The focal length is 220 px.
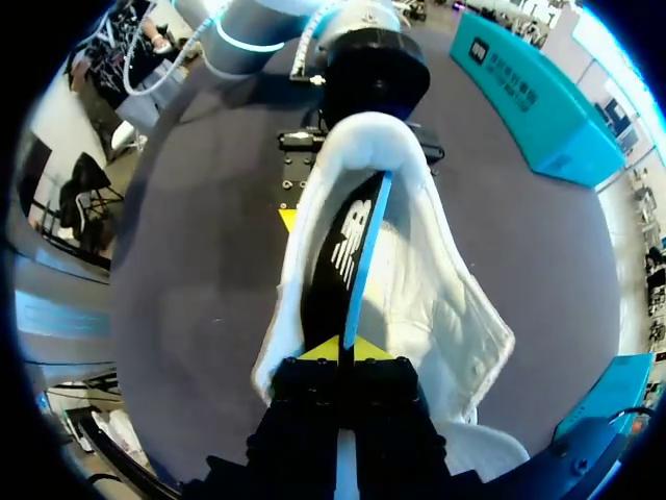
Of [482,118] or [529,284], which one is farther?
[482,118]

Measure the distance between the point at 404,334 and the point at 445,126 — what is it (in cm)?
26.1

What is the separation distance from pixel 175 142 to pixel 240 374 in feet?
1.10

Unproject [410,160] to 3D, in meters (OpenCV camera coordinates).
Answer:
(0.031, -0.046, 0.097)

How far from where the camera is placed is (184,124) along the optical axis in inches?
9.26

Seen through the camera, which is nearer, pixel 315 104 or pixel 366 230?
pixel 366 230

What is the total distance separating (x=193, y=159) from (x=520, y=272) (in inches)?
16.68

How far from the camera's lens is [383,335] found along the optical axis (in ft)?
0.48

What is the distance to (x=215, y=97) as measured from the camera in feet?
0.82

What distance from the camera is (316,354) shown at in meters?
0.09

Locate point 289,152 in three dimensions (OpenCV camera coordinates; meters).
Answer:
(-0.044, -0.078, 0.148)

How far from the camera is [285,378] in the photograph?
2.94 inches

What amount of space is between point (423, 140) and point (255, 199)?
0.16 metres

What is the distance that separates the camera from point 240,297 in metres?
0.18

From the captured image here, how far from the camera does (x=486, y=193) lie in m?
0.21

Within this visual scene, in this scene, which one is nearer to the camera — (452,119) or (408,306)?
(408,306)

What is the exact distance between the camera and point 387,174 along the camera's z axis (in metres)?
0.11
